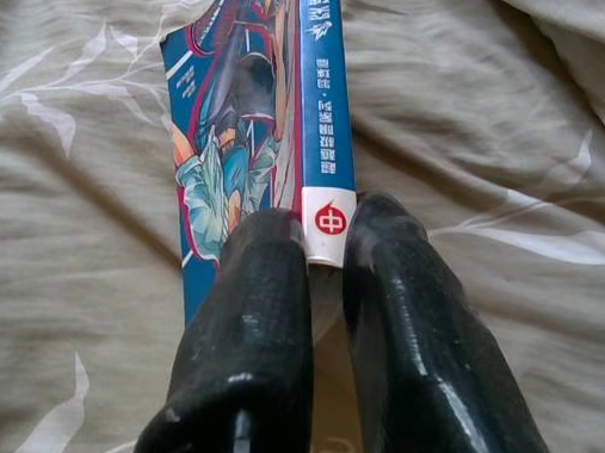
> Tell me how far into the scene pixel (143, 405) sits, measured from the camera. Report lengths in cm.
20.7 cm, roughly.
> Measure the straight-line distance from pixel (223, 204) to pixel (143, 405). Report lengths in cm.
roughly 9.5 cm
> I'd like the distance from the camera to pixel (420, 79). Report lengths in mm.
Estimated at 257 mm.
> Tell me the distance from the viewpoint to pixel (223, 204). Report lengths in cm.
Its depth is about 19.7 cm.
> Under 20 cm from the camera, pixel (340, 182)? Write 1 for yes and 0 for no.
1
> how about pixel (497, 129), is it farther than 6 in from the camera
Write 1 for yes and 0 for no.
1
